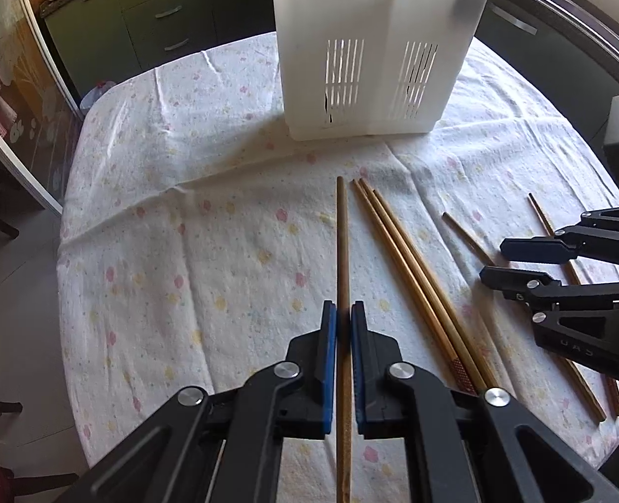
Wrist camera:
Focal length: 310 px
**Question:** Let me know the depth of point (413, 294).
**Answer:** Around 18.6 centimeters.

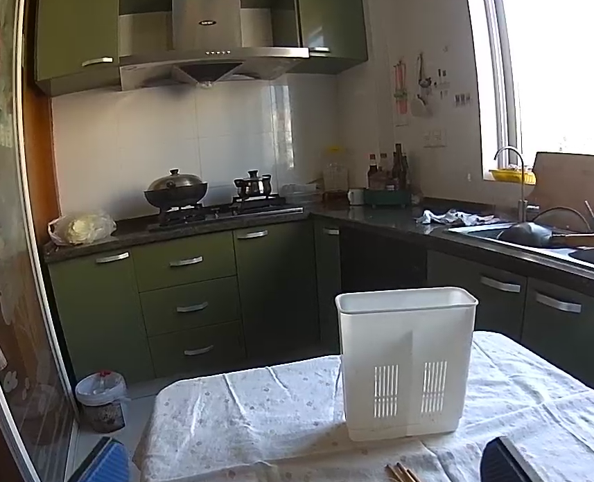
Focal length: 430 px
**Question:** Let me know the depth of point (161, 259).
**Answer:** Around 185.6 centimeters.

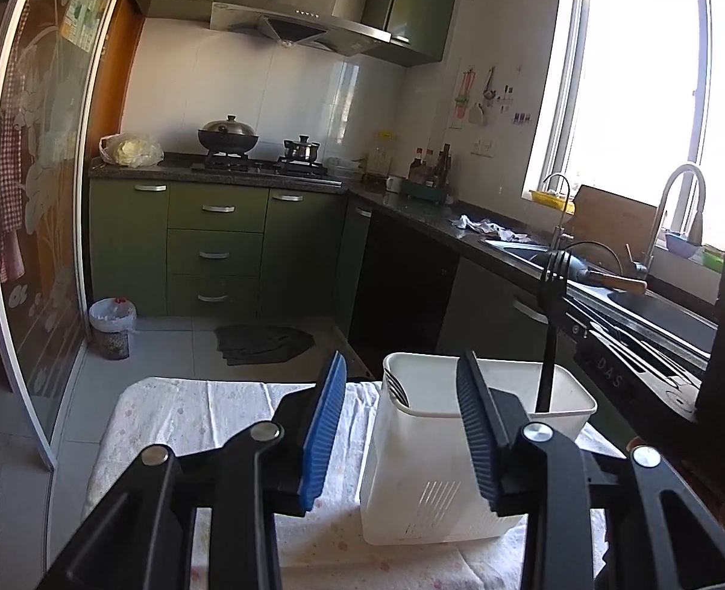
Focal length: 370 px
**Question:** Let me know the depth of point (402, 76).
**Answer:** Around 216.1 centimeters.

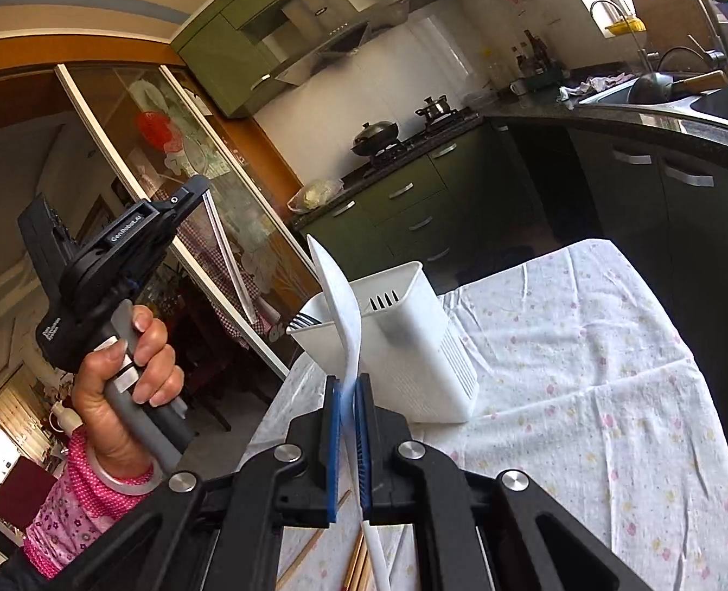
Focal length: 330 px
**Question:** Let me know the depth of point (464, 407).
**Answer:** Around 29.4 centimeters.

